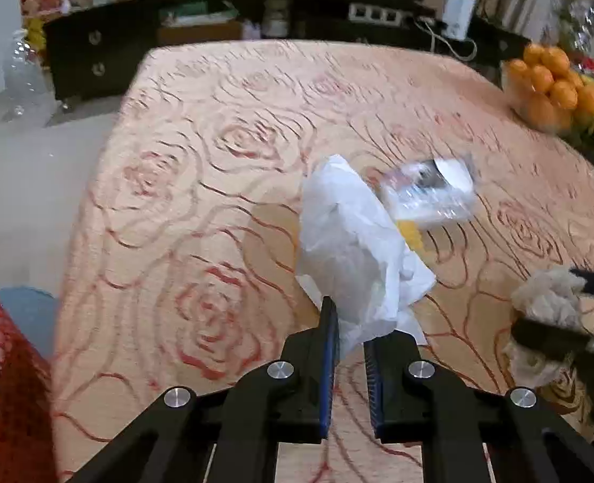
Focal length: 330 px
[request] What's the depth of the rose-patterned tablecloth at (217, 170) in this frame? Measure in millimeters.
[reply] 264 mm.
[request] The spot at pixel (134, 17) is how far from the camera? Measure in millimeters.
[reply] 946 mm.
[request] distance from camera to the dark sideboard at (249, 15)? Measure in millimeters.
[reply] 1204 mm.
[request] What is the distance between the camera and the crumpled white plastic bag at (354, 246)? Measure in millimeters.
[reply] 119 mm.
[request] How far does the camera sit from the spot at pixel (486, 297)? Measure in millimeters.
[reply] 195 mm.
